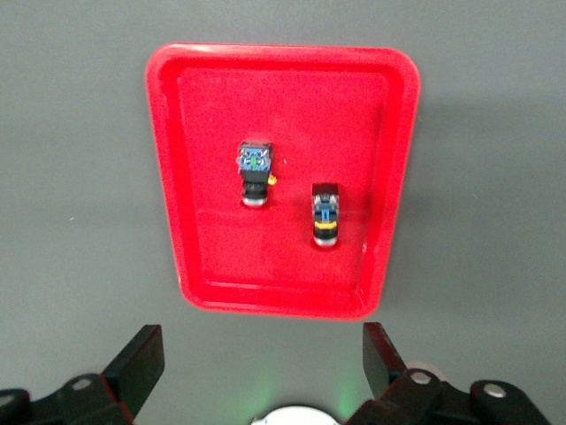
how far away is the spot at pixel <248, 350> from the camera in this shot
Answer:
543 millimetres
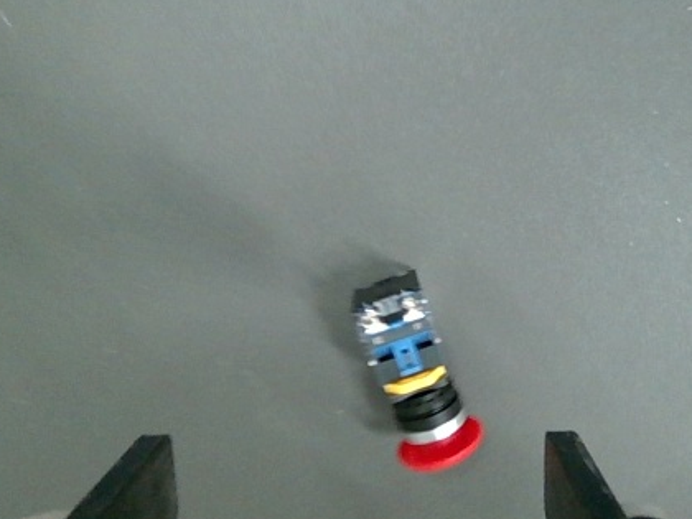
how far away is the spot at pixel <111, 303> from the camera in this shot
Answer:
295 millimetres
